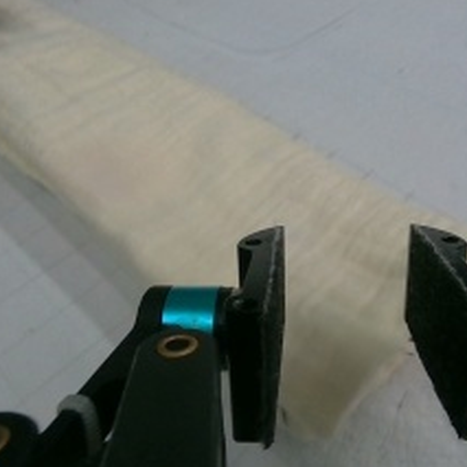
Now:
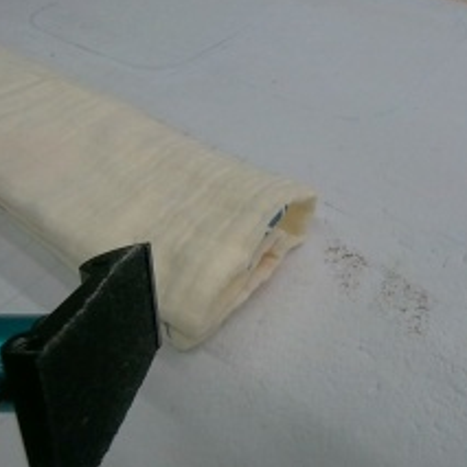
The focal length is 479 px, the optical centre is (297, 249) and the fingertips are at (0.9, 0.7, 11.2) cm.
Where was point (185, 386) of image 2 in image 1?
out of view
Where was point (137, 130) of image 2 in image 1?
[245, 138]
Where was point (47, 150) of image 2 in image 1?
[142, 162]
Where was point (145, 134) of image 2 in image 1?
[255, 145]
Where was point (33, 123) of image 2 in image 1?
[127, 125]
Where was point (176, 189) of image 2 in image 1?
[298, 230]
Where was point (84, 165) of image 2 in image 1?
[185, 186]
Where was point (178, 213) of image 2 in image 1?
[303, 266]
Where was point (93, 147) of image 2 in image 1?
[195, 162]
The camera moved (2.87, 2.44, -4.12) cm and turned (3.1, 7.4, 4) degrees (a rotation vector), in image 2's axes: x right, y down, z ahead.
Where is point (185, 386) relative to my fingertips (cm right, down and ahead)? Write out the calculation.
Match in image 1: out of view, so can't triangulate
Depth by eye ≈ 16.0 cm
Right of the camera = (x − centre x) × depth / focal length = (185 − 297) × 16.0 / 479 = -3.7 cm
Down from the camera = (y − centre y) × depth / focal length = (386 − 249) × 16.0 / 479 = 4.6 cm
Offset = (right, down, depth) − fingertips = (-3.7, 4.6, 16.0) − (0.9, 0.7, 11.2) = (-4.6, 3.9, 4.8) cm
Between the fingers? no
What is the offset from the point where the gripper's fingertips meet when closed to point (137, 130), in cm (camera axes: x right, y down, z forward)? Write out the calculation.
Match in image 1: (245, 138)
Lens distortion: small
Without the rotation = (245, 138) rotated by (-3.1, -7.4, -4) degrees = (175, 169)
Disparity in y = 169 − 130 = 39 px
Pixels from centre = 169 − 249 = -80 px
Depth = (focal length × move down − pixels from centre × move ahead) / disparity = (479 × 2.44 − (-80) × (-4.12)) / 39 = (1168.76 − 329.6) / 39 = 839.16 / 39 = 21.5 cm
Right of the camera = (x − centre x) × depth / focal length = (137 − 297) × 21.5 / 479 = -7.2 cm
Down from the camera = (y − centre y) × depth / focal length = (130 − 249) × 21.5 / 479 = -5.3 cm
Offset = (right, down, depth) − fingertips = (-7.2, -5.3, 21.5) − (0.9, 0.7, 11.2) = (-8.1, -6.0, 10.3) cm
Between the fingers? no
